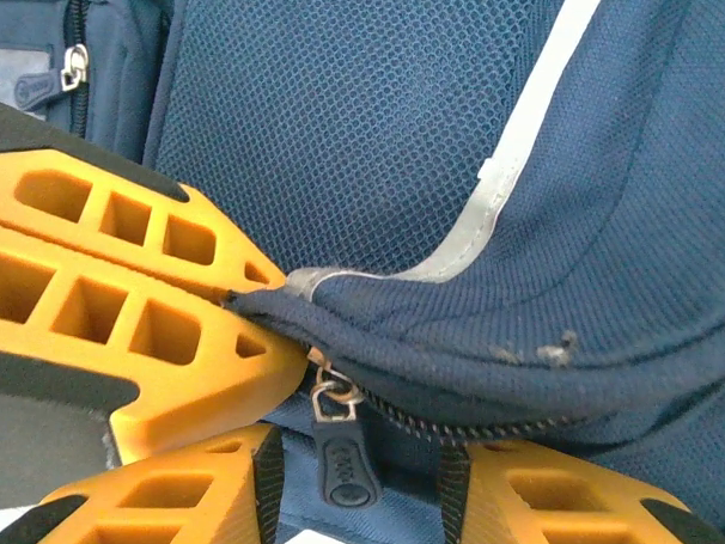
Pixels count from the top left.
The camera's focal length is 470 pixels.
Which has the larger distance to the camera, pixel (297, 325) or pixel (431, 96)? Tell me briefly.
Of pixel (297, 325) and pixel (431, 96), the camera is farther from pixel (431, 96).
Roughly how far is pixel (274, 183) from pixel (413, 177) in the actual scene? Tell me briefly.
The segment joining pixel (274, 183) and pixel (413, 177) has a length of 0.037 meters.
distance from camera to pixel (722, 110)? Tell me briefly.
Pixel (722, 110) is at a depth of 0.101 meters.
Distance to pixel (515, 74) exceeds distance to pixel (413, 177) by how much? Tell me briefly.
Seen from the camera, pixel (515, 74) lies further off than pixel (413, 177) by about 0.027 meters.
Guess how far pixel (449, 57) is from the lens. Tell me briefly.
The camera sees pixel (449, 57) at a depth of 0.106 meters.
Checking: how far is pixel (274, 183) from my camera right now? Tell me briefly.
The depth of pixel (274, 183) is 0.121 meters.
